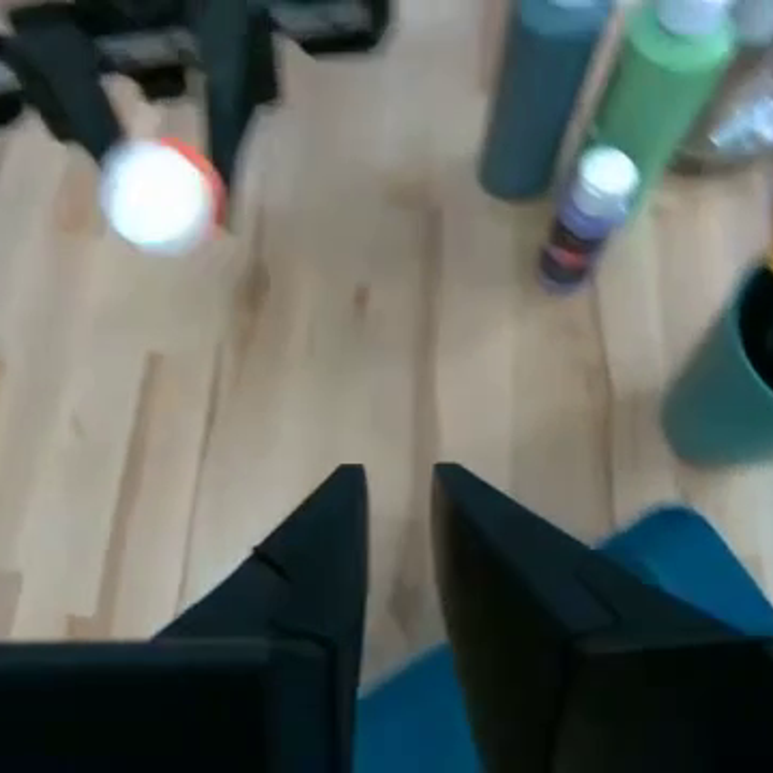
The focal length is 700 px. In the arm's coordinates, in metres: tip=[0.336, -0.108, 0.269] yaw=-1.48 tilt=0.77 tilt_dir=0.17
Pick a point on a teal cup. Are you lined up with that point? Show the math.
Teal cup: pixel (733, 421)
Spot straight below the gripper: (408, 626)
Error right in the picture ≈ 0.147 m
Error up in the picture ≈ 0.079 m
Picture right, in the arm's axes = (cos(yaw), sin(yaw)) = (cos(-1.48), sin(-1.48)) = (0.091, -0.996)
Picture up, in the arm's axes = (-sin(yaw), cos(yaw)) = (0.996, 0.091)
Move = error right × picture right + error up × picture up = 0.147 × (0.091, -0.996) + 0.079 × (0.996, 0.091) = (0.092, -0.139) m
Goal = tip + move = (0.336, -0.108) + (0.092, -0.139) = (0.428, -0.247) m
Length of the move = √(0.092² + (-0.139)²) = 0.167 m
Lined up (within 0.02 m)? 0.167 ≥ 0.02, so no
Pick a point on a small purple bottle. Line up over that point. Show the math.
Small purple bottle: pixel (591, 213)
Spot straight below the gripper: (408, 626)
Error right in the picture ≈ 0.099 m
Error up in the picture ≈ 0.191 m
Picture right, in the arm's axes = (cos(yaw), sin(yaw)) = (cos(-1.48), sin(-1.48)) = (0.091, -0.996)
Picture up, in the arm's axes = (-sin(yaw), cos(yaw)) = (0.996, 0.091)
Move = error right × picture right + error up × picture up = 0.099 × (0.091, -0.996) + 0.191 × (0.996, 0.091) = (0.199, -0.081) m
Goal = tip + move = (0.336, -0.108) + (0.199, -0.081) = (0.535, -0.189) m
Length of the move = √(0.199² + (-0.081)²) = 0.215 m
Lined up already (within 0.02 m)? 0.215 ≥ 0.02, so no
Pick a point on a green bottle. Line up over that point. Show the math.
Green bottle: pixel (643, 136)
Spot straight below the gripper: (408, 626)
Error right in the picture ≈ 0.129 m
Error up in the picture ≈ 0.232 m
Picture right, in the arm's axes = (cos(yaw), sin(yaw)) = (cos(-1.48), sin(-1.48)) = (0.091, -0.996)
Picture up, in the arm's axes = (-sin(yaw), cos(yaw)) = (0.996, 0.091)
Move = error right × picture right + error up × picture up = 0.129 × (0.091, -0.996) + 0.232 × (0.996, 0.091) = (0.243, -0.107) m
Goal = tip + move = (0.336, -0.108) + (0.243, -0.107) = (0.579, -0.215) m
Length of the move = √(0.243² + (-0.107)²) = 0.266 m
Lined up already (within 0.02 m)? 0.266 ≥ 0.02, so no
